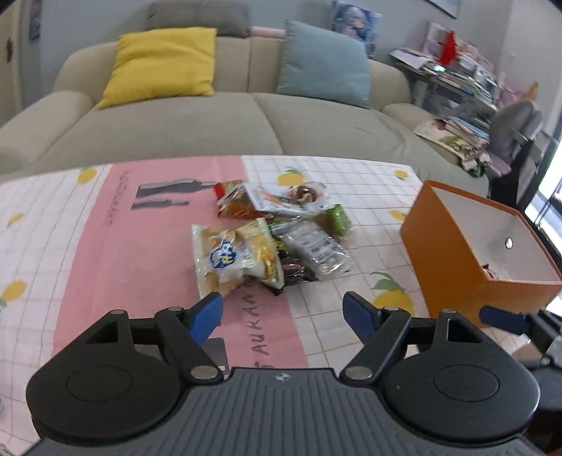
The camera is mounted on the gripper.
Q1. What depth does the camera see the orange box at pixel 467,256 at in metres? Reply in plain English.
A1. Looks like 0.263 metres.

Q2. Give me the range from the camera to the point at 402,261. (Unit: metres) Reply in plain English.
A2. About 0.396 metres.

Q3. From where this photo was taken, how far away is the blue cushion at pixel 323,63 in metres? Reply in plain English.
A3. I'd say 0.993 metres.

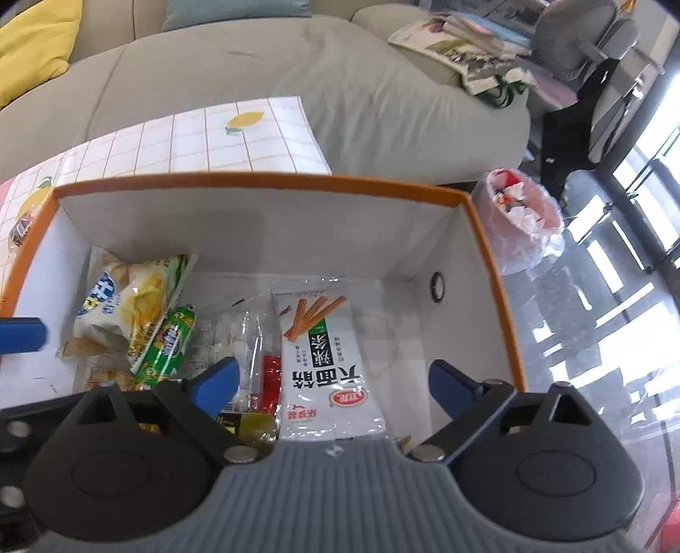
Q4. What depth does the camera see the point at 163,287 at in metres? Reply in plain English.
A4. Looks like 0.200 metres.

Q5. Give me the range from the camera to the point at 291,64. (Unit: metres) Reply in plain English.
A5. About 0.482 metres.

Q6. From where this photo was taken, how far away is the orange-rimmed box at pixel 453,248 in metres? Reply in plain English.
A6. I'd say 0.208 metres.

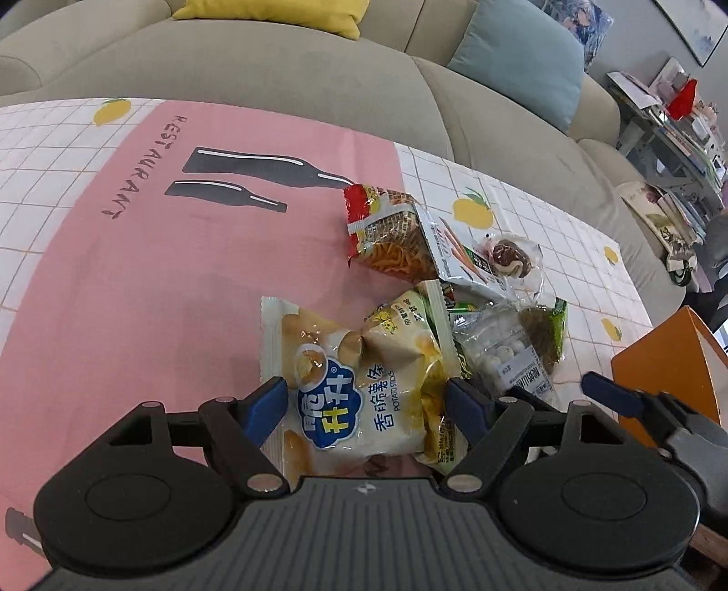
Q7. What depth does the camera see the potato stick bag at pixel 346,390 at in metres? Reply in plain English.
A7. Looks like 0.138 metres.

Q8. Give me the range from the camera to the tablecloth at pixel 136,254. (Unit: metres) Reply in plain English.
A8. About 0.189 metres.

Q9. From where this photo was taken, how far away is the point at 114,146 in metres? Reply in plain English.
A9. I'd say 0.232 metres.

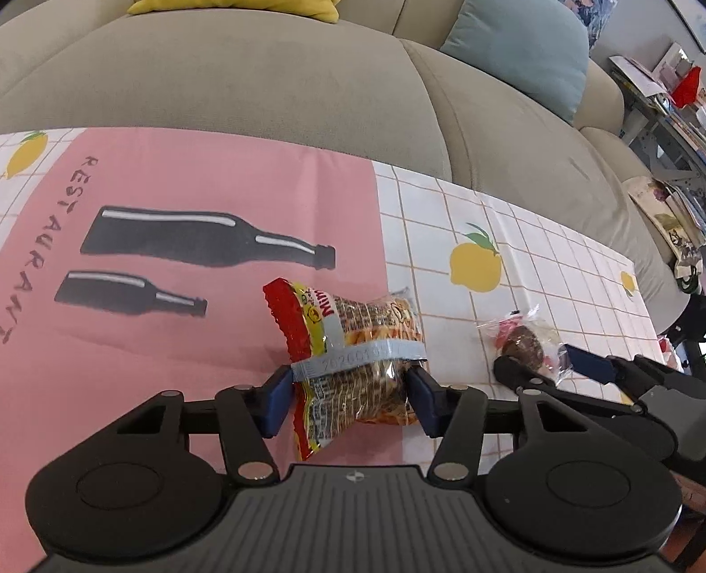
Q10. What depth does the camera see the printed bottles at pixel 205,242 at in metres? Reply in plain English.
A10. Looks like 0.195 metres.

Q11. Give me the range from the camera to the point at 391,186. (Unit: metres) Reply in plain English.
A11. About 0.285 metres.

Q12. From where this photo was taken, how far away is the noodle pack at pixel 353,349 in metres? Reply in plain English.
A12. I'd say 0.130 metres.

